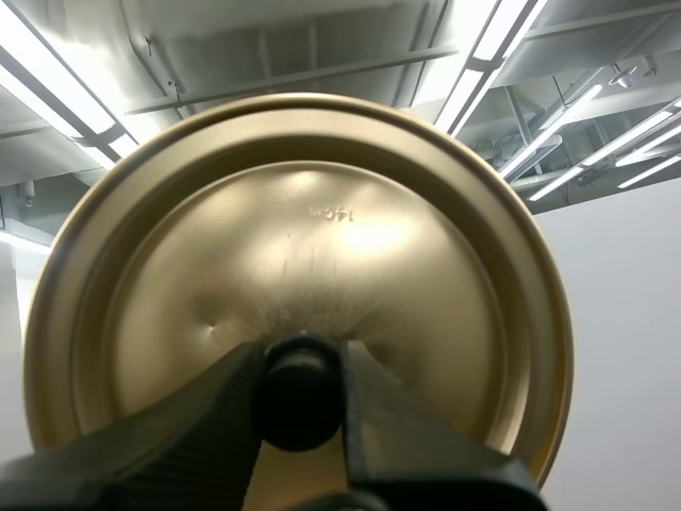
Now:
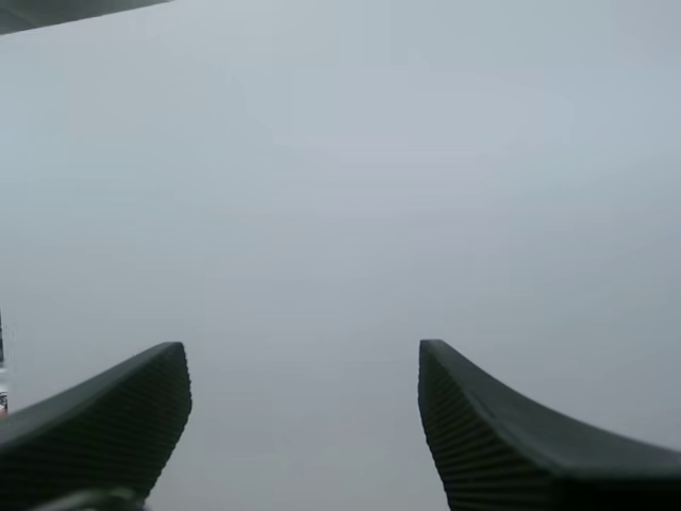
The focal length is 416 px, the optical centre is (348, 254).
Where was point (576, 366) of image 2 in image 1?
out of view
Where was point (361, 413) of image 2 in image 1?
out of view
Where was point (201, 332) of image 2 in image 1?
out of view
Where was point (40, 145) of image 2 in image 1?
out of view
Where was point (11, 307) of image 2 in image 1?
out of view
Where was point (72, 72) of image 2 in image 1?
out of view
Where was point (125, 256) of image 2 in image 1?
out of view
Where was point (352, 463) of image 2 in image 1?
out of view
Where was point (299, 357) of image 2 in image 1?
out of view
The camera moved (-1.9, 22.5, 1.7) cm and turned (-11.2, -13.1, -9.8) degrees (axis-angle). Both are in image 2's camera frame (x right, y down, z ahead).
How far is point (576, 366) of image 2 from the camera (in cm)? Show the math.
Same point in image 1: out of view, so can't triangulate
Depth by eye ≈ 37.3 cm
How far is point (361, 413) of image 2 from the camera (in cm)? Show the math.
Same point in image 1: out of view, so can't triangulate
Depth by eye ≈ 42.5 cm
